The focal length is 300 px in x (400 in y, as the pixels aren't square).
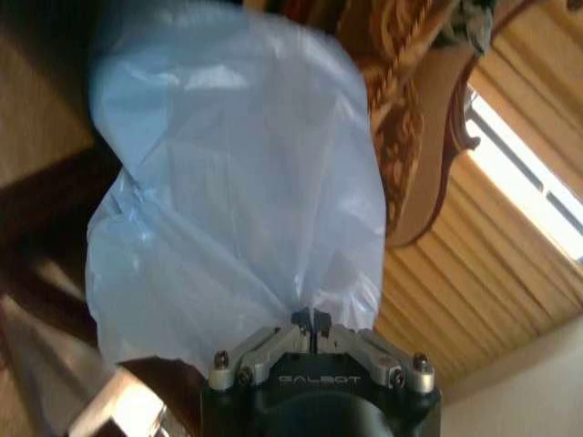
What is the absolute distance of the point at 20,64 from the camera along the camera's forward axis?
0.444 metres

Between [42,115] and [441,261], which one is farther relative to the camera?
[441,261]

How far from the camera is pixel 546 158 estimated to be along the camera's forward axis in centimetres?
194.1

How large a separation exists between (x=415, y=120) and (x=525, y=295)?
182.3cm

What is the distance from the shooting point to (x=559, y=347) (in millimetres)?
2270

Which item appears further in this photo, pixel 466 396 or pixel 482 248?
pixel 466 396

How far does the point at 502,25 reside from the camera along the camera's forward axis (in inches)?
53.55

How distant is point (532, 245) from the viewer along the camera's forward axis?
2227 millimetres

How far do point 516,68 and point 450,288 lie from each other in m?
1.445

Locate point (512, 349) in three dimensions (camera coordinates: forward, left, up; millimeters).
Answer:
(2643, -1958, -861)

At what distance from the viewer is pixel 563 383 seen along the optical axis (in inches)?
82.25

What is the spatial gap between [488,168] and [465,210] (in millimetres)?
301

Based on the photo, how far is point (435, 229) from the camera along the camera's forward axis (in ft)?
8.285

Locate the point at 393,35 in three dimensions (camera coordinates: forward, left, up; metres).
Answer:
(0.714, -0.237, 0.341)

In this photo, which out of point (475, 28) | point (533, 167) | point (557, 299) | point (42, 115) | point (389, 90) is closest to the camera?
point (42, 115)

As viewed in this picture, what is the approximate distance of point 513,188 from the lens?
213.2cm

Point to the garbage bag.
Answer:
(236, 182)

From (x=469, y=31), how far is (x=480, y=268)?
1864 millimetres
